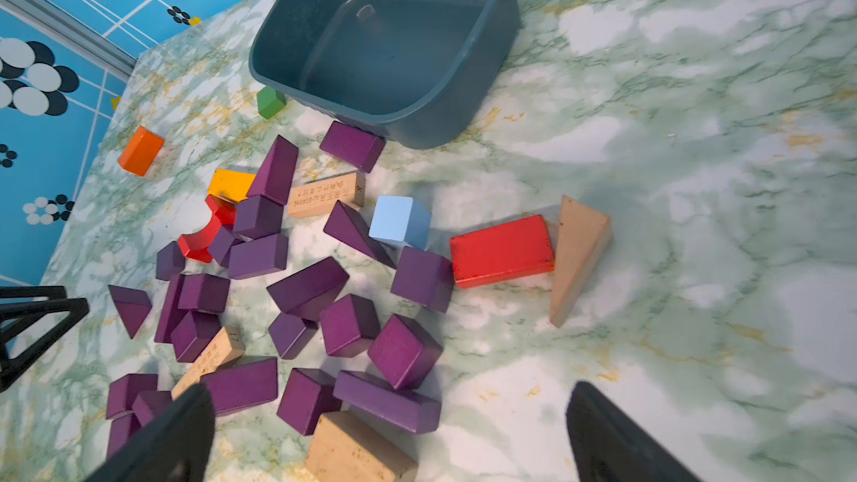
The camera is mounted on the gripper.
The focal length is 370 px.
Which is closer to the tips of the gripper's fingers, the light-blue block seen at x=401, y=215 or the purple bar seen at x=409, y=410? The purple bar
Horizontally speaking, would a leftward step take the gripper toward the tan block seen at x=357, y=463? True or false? True
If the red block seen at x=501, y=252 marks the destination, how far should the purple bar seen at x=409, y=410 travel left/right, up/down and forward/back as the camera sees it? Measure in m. 0.058 m right, 0.078 m up, 0.022 m forward
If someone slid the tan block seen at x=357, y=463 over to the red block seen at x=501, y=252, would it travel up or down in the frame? Up
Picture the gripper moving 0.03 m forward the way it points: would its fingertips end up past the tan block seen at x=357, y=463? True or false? False
